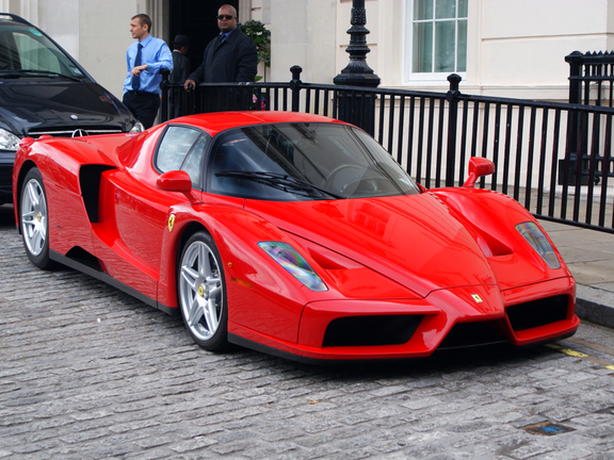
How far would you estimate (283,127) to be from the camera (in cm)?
530

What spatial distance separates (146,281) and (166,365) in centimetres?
90

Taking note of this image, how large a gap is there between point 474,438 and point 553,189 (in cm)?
355

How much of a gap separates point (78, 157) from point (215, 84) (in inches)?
140

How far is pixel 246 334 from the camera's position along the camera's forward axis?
4313 mm

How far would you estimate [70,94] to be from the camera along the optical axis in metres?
9.05

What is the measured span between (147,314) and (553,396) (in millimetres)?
2654

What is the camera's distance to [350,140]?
5380 millimetres

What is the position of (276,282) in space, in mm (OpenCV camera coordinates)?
(-147, 255, 4115)

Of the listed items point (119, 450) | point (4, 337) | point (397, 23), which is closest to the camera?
point (119, 450)

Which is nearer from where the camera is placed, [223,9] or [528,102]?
[528,102]

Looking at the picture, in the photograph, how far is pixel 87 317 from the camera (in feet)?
17.6

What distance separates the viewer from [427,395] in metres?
3.94

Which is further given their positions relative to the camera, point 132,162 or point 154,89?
point 154,89

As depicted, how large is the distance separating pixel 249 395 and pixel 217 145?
1721mm

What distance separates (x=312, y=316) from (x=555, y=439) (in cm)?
121

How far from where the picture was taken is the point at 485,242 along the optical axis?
4.86 meters

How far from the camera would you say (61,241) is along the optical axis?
6.22 m

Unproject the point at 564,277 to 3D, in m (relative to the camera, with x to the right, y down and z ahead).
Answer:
(1.42, 0.26, 4.69)

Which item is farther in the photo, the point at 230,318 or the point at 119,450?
the point at 230,318

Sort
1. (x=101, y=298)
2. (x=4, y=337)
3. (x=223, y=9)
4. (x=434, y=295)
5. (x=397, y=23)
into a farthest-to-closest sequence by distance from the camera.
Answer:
(x=397, y=23) > (x=223, y=9) > (x=101, y=298) > (x=4, y=337) > (x=434, y=295)

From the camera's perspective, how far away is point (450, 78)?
7.03m

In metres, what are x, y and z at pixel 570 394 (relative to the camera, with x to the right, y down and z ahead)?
(1.24, 0.78, 3.99)
